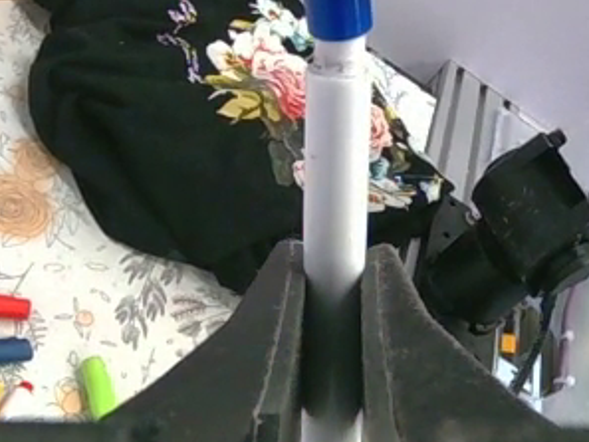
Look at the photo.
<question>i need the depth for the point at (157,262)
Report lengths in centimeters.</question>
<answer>51.3 centimeters</answer>
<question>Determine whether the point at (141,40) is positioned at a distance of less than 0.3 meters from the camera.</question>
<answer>No</answer>
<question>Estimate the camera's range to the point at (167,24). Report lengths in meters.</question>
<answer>0.584 meters</answer>
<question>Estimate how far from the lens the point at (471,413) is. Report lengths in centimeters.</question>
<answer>7.7 centimeters</answer>
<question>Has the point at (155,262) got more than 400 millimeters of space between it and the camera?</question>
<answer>Yes</answer>
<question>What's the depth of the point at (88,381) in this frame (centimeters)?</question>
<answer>43.9 centimeters</answer>
